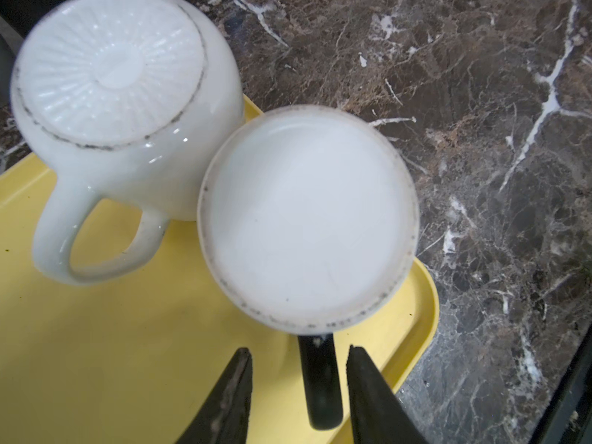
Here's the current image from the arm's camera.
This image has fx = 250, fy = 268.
Q1. Need to know if point 349,58 is further from the camera than point 240,266. Yes or no?
A1. yes

Q2. Need to know if point 475,69 is further from the camera than point 101,185. Yes or no?
A2. yes

Q3. Need to know if point 497,278 is further from the camera than point 54,124. Yes or no?
A3. yes

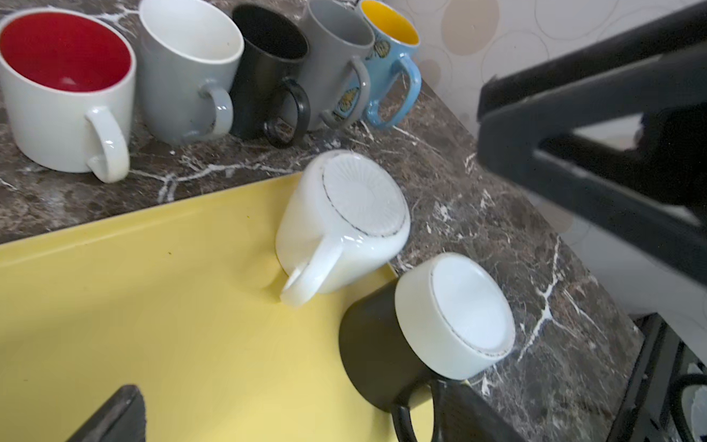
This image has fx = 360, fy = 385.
Q4. Need to know if point 510,113 is further from the camera than point 451,326. Yes or no?
A4. no

Q5. Need to know if point 700,314 is further from the camera than point 232,402. Yes or no?
A5. yes

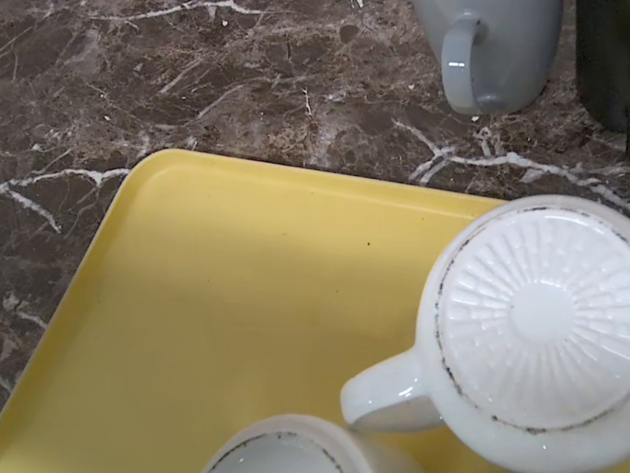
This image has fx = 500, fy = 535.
Q6. Need to know if point 45,133 is further from the camera than point 377,93. Yes or no?
A6. yes

Q7. Need to know if point 614,38 is further from the camera than point 478,392. Yes or no?
A7. yes

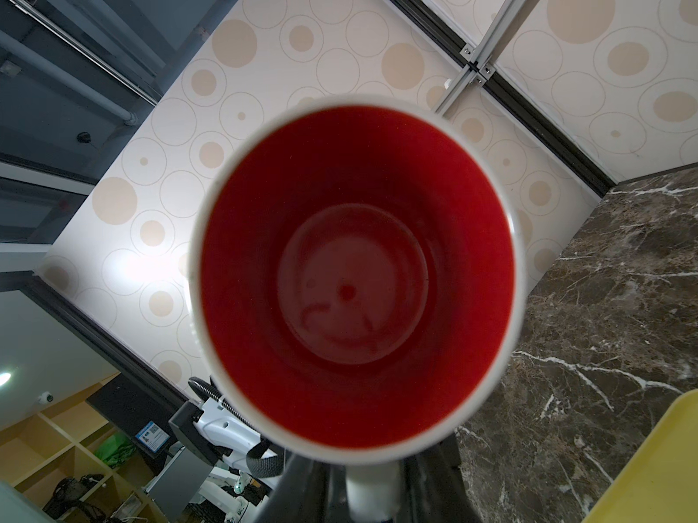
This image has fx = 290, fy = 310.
Q8. Need to know if point 136,150 is further from the camera than point 659,369. Yes or no?
A8. yes

Q9. Need to know if point 485,206 is further from the camera than point 189,392. Yes or no?
A9. no

